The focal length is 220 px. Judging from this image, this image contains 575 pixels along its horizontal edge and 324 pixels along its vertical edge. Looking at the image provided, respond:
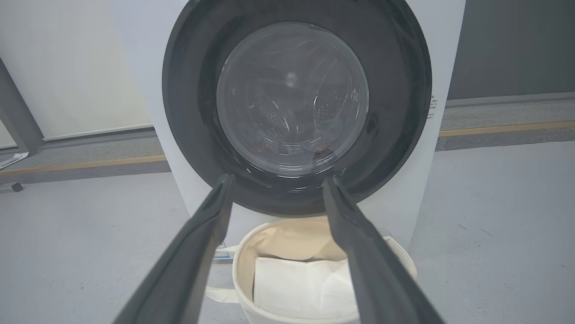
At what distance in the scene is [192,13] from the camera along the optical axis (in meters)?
0.337

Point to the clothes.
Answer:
(321, 147)

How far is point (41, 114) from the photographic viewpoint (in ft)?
4.699

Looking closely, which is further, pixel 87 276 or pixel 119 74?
pixel 119 74

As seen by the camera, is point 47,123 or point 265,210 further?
point 47,123

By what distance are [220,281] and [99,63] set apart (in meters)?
1.411

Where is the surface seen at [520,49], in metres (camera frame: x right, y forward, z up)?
(1.351, 1.172, 0.624)

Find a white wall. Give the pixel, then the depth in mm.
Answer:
[67,68], 1261 mm

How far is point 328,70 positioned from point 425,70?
0.162 meters

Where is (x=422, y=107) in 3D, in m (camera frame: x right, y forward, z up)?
(0.243, 0.386, 0.089)

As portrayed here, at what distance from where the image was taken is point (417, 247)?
67.3 centimetres

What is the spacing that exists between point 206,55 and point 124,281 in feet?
2.522

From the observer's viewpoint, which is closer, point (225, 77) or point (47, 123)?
point (225, 77)

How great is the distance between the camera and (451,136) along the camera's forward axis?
3.629 feet

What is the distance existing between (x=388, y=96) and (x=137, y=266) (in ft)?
3.034

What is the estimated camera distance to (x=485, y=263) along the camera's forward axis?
0.601 metres

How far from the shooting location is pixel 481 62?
4.015 ft

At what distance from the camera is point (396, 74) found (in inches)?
14.65

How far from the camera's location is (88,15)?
1.104 meters
